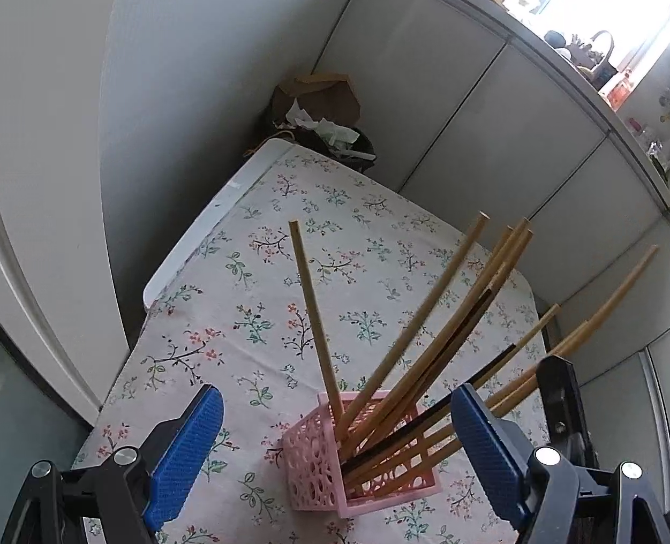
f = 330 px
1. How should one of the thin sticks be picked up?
Grip it gently near the top
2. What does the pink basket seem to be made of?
It seems to be made of plastic.
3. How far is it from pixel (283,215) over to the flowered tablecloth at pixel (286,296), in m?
Just about 0.118 m.
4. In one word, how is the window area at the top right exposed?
Overexposed
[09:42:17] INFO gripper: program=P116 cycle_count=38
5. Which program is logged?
Program P116
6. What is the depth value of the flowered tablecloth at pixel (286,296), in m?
About 0.341 m.
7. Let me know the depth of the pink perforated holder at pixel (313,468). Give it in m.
Estimated at 0.185 m.
